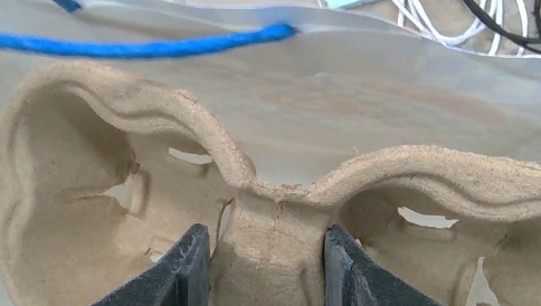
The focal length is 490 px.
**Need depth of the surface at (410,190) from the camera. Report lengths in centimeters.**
13.3 centimeters

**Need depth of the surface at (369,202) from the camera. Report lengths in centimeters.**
15.6 centimeters

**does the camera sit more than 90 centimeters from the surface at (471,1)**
no

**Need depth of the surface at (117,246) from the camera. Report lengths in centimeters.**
19.8 centimeters

